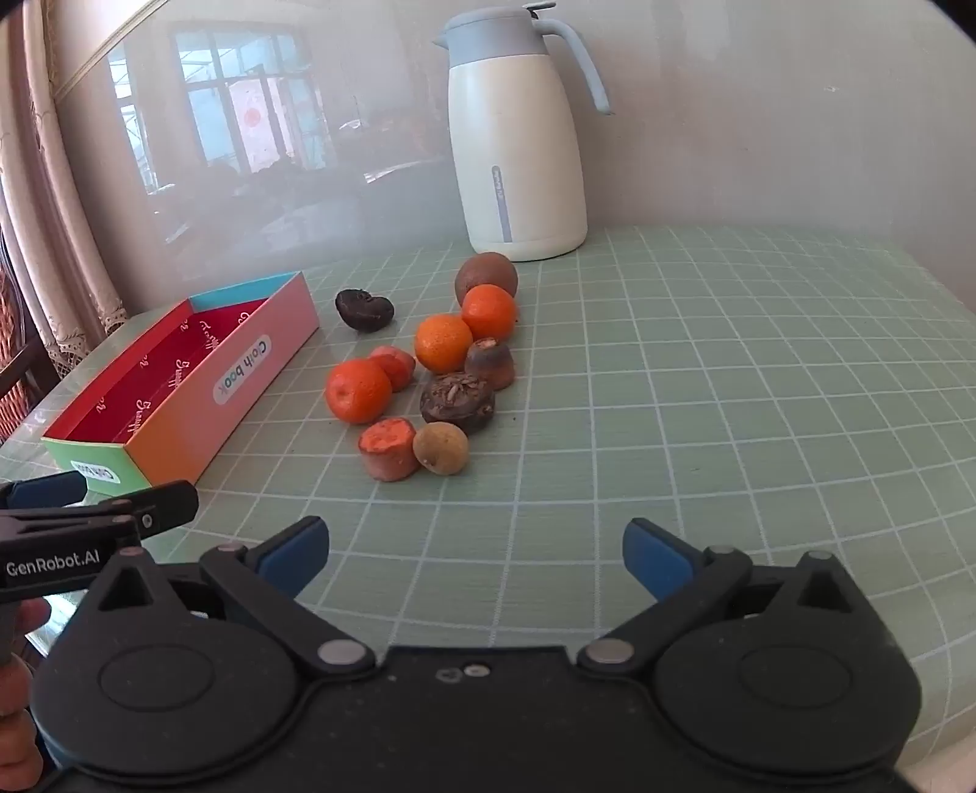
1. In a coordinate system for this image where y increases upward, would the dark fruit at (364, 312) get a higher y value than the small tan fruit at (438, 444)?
Yes.
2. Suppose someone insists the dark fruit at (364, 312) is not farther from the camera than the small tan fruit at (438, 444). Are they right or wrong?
Wrong.
